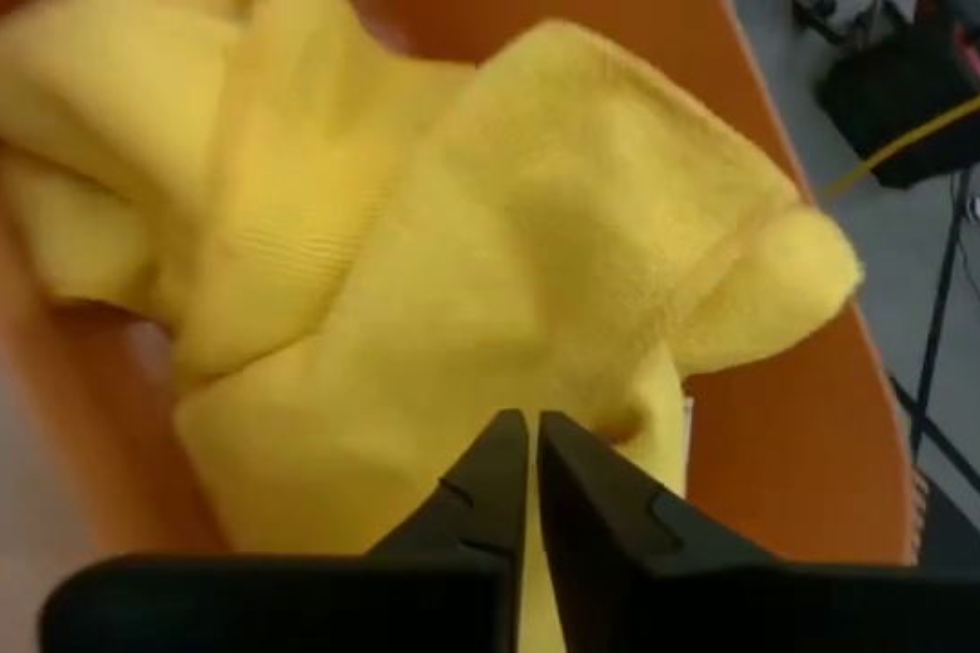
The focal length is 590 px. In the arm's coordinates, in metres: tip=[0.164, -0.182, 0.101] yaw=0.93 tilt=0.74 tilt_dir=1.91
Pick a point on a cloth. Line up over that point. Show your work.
Cloth: pixel (425, 243)
Going straight down, the gripper lands at: (452, 438)
Offset right in the image ≈ -0.011 m
Offset up in the image ≈ 0.045 m
Image right, in the arm's axes = (cos(yaw), sin(yaw)) = (cos(0.93), sin(0.93)) = (0.598, 0.802)
Image up, in the arm's axes = (-sin(yaw), cos(yaw)) = (-0.802, 0.598)
Move = offset right · image right + offset up · image up = -0.011 · (0.598, 0.802) + 0.045 · (-0.802, 0.598) = (-0.043, 0.018) m
New position = tip + move = (0.164, -0.182) + (-0.043, 0.018) = (0.121, -0.164) m
Distance to move = √((-0.043)² + 0.018²) = 0.047 m
Already lined up (within 0.02 m)? 0.047 ≥ 0.02, so no
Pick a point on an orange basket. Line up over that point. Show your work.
Orange basket: pixel (799, 468)
Going straight down, the gripper lands at: (452, 438)
Offset right in the image ≈ 0.118 m
Offset up in the image ≈ -0.007 m
Image right, in the arm's axes = (cos(yaw), sin(yaw)) = (cos(0.93), sin(0.93)) = (0.598, 0.802)
Image up, in the arm's axes = (-sin(yaw), cos(yaw)) = (-0.802, 0.598)
Move = offset right · image right + offset up · image up = 0.118 · (0.598, 0.802) + (-0.007) · (-0.802, 0.598) = (0.076, 0.090) m
New position = tip + move = (0.164, -0.182) + (0.076, 0.090) = (0.240, -0.092) m
Distance to move = √(0.076² + 0.090²) = 0.118 m
Already lined up (within 0.02 m)? 0.118 ≥ 0.02, so no
